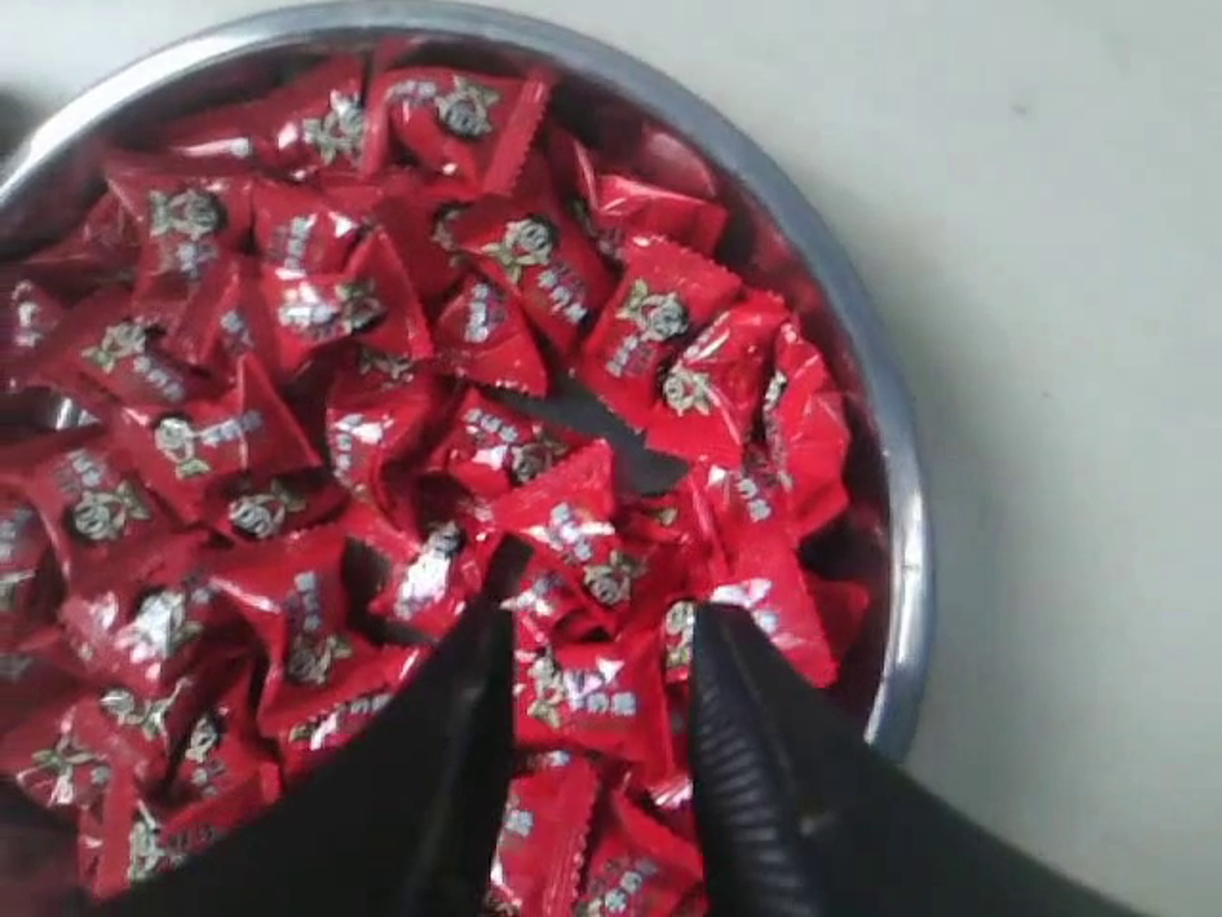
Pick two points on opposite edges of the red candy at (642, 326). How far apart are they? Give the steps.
Physical span ~ 3.9 cm
Edges: (596, 394), (692, 254)
Span in the image = sqrt((692 - 596)**2 + (394 - 254)**2) = 170 px
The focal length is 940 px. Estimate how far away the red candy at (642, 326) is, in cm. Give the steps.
Depth = focal length * physical span / span in the image = 940 * 3.9 / 170 = 21.6 cm
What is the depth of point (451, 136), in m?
0.20
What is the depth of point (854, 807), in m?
0.07
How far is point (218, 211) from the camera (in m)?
0.22
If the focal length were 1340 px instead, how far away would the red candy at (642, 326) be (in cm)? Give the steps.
Depth = focal length * physical span / span in the image = 1340 * 3.9 / 170 = 30.7 cm
